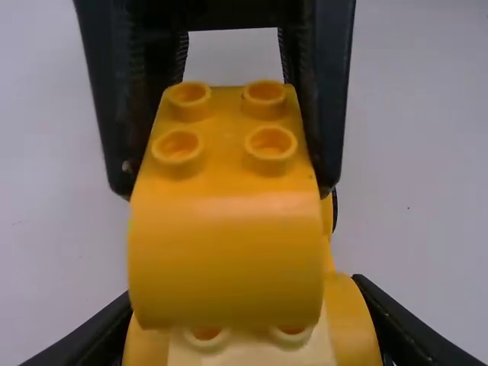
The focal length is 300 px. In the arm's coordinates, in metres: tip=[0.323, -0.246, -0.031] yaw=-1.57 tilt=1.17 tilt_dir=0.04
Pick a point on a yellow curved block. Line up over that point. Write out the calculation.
Yellow curved block: pixel (225, 252)
Going straight down, the gripper lands at: (252, 293)
Offset right in the picture: about -0.001 m
Offset up in the picture: about -0.012 m, ignoring height (the point only appears above the landing spot because of the viewpoint)
Picture right, in the arm's axes = (cos(yaw), sin(yaw)) = (cos(-1.57), sin(-1.57)) = (0.001, -1.000)
Picture up, in the arm's axes = (-sin(yaw), cos(yaw)) = (1.000, 0.001)
Move = offset right * picture right + offset up * picture up = -0.001 * (0.001, -1.000) + (-0.012) * (1.000, 0.001) = (-0.012, 0.001) m
Goal = tip + move = (0.323, -0.246) + (-0.012, 0.001) = (0.311, -0.245) m
Length of the move = sqrt((-0.012)^2 + 0.001^2) = 0.012 m
Lined up to begin with (within 0.02 m)? 0.012 < 0.02, so yes
